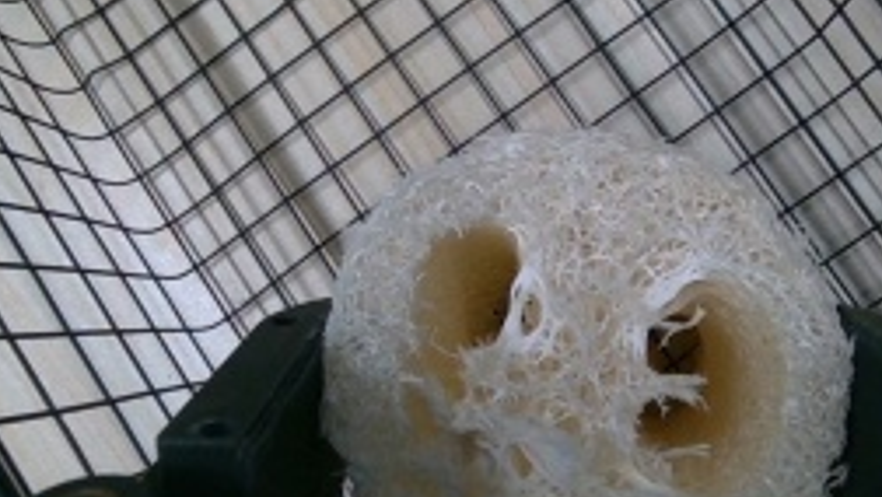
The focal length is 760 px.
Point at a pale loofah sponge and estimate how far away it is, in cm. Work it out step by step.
Location: (586, 344)
Opposite edges: (327, 393), (845, 393)
Apparent size = 845 - 327 = 518 px
Real size ~ 5.7 cm
Depth = focal length * real size / apparent size = 760 * 5.7 / 518 = 8.4 cm
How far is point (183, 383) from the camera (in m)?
0.174
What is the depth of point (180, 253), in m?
0.176
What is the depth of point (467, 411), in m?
0.078
